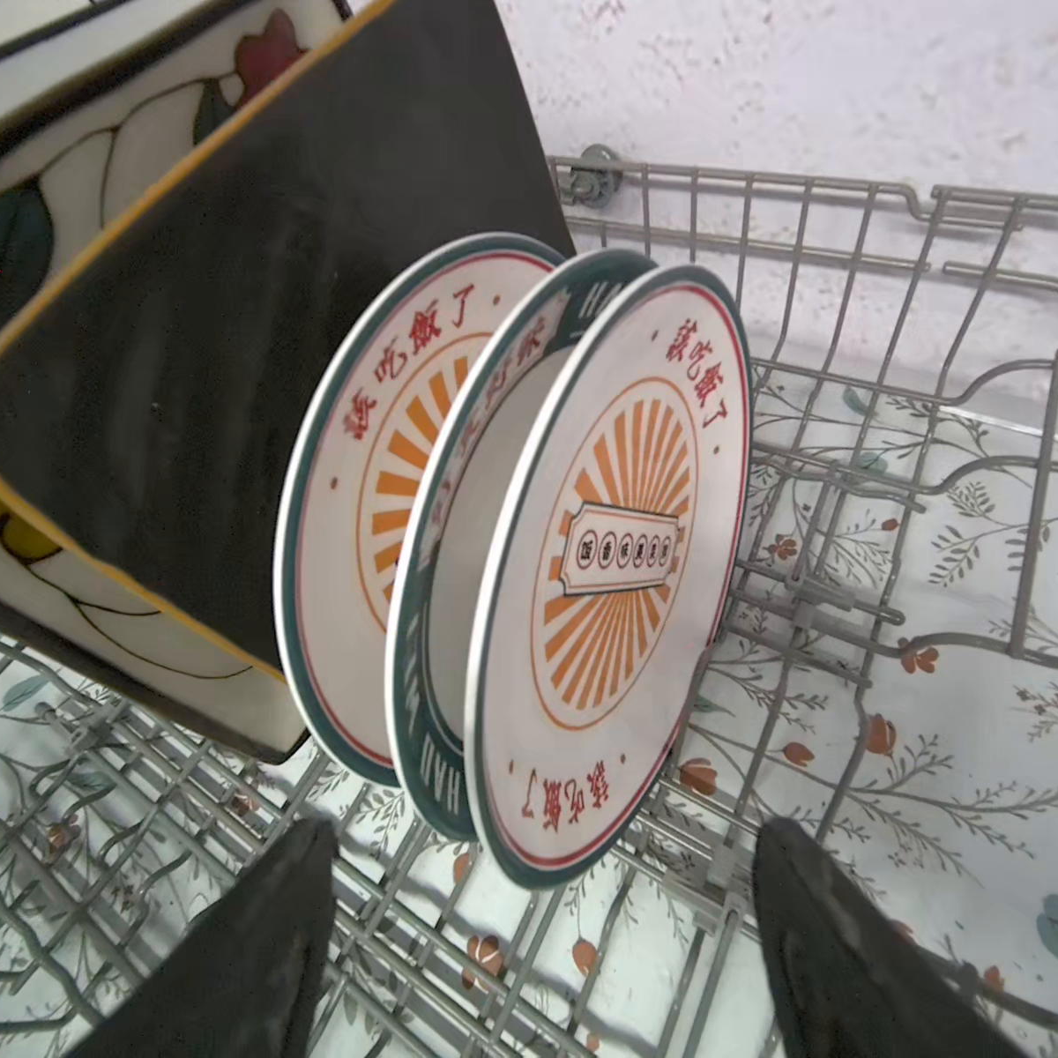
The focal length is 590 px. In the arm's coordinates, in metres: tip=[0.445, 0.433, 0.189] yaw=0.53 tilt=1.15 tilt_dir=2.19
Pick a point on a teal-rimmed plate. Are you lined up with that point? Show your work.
Teal-rimmed plate: at (626, 494)
Spot straight below the gripper: (626, 946)
Error right in the image ≈ 0.019 m
Error up in the image ≈ 0.096 m
Image right, in the arm's axes = (cos(yaw), sin(yaw)) = (cos(0.53), sin(0.53)) = (0.863, 0.506)
Image up, in the arm's axes = (-sin(yaw), cos(yaw)) = (-0.506, 0.863)
Move = error right · image right + error up · image up = 0.019 · (0.863, 0.506) + 0.096 · (-0.506, 0.863) = (-0.032, 0.092) m
New position = tip + move = (0.445, 0.433) + (-0.032, 0.092) = (0.413, 0.525) m
Length of the move = √((-0.032)² + 0.092²) = 0.097 m
Lined up (within 0.02 m)? 0.097 ≥ 0.02, so no
